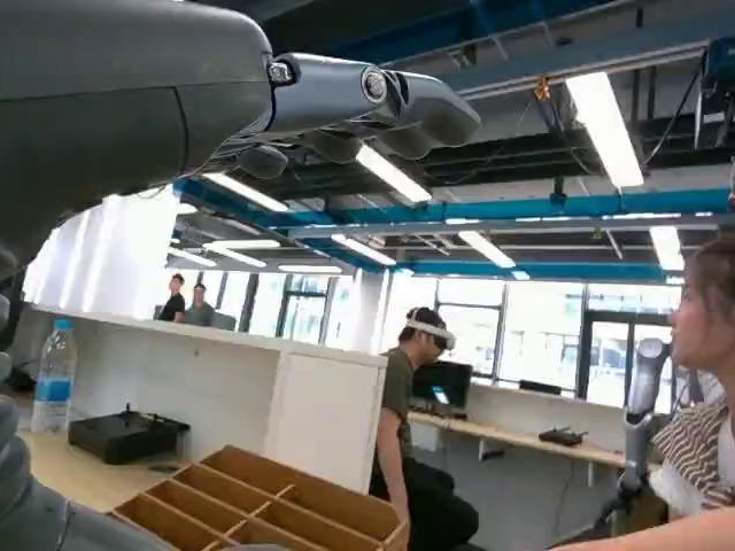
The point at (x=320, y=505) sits 0.35 m from the camera.
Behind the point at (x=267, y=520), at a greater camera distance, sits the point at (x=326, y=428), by 0.27 m.
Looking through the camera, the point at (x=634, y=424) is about 1.84 m away.
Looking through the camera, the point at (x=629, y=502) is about 1.88 m away.
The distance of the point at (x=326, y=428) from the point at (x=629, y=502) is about 1.78 m.
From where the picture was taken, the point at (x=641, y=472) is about 1.83 m away.
